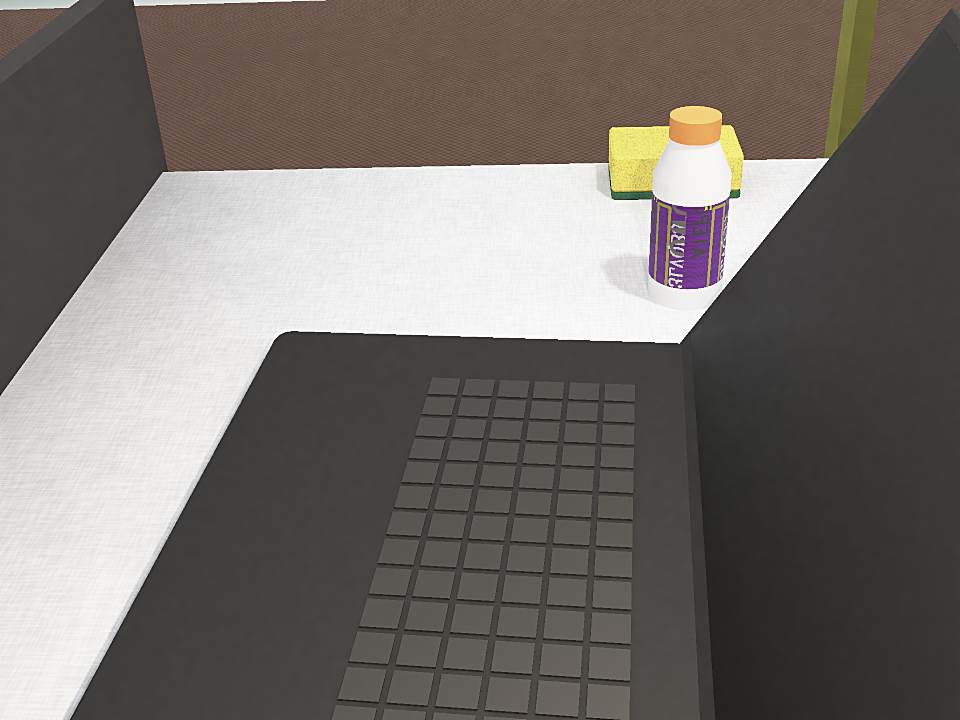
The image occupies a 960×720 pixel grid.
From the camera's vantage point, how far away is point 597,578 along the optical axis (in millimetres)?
478

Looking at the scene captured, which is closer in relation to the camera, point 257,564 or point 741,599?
point 741,599

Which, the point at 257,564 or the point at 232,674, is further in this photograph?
the point at 257,564

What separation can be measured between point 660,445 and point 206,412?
25.0cm

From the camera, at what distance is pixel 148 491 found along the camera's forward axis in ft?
1.84

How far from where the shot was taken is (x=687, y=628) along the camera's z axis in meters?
0.45

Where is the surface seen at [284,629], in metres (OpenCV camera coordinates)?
(-0.081, 0.111, 0.460)

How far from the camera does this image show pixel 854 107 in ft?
9.36

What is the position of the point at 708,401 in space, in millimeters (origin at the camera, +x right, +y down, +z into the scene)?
(114, 21, 556)

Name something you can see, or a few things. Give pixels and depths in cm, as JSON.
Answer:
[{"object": "bottle", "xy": [689, 212], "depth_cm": 65.6}]

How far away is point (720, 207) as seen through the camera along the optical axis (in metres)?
0.66

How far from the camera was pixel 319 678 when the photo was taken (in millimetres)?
437

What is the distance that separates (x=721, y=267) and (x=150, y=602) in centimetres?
39.3

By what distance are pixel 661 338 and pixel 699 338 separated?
54mm

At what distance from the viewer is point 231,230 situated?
81.7 centimetres

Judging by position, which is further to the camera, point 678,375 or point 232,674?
point 678,375

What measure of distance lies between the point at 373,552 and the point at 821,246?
0.826ft

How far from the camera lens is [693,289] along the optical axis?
0.68 meters
